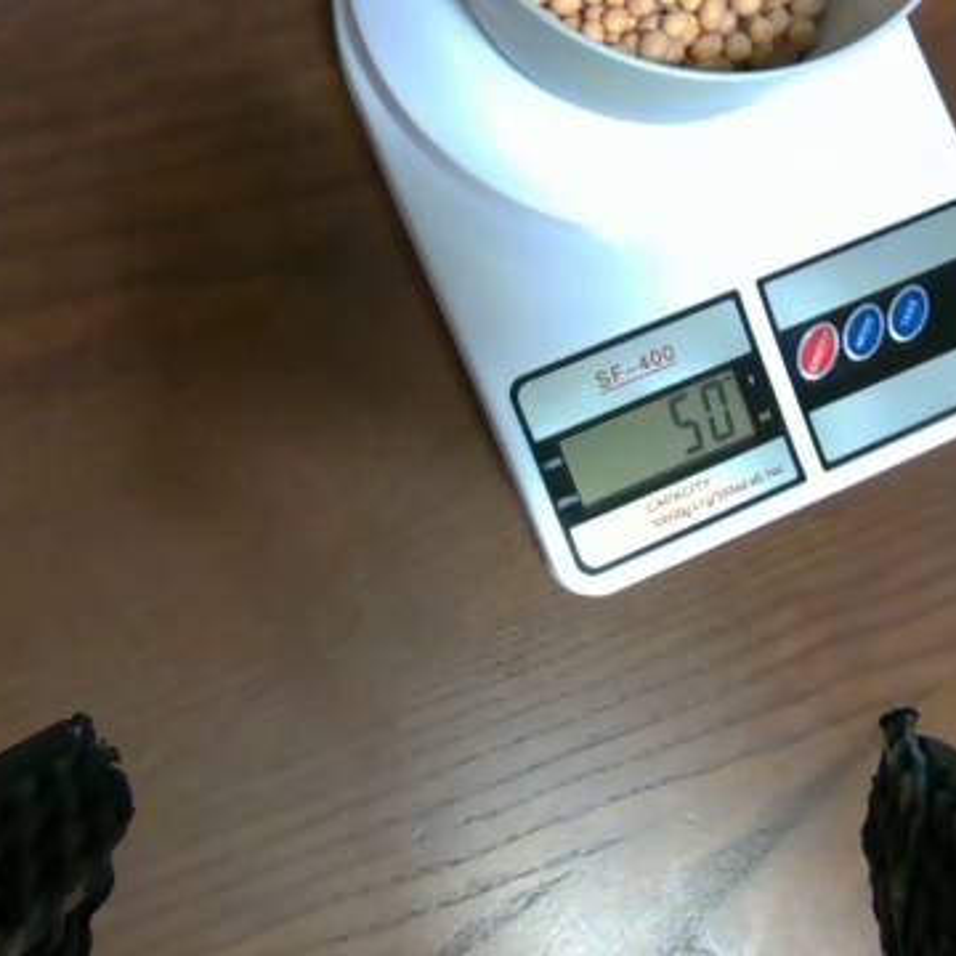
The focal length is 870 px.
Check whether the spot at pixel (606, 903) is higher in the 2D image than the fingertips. no
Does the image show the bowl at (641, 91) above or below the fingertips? above
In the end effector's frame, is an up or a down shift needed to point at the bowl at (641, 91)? up
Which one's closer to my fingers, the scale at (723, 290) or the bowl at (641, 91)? the bowl
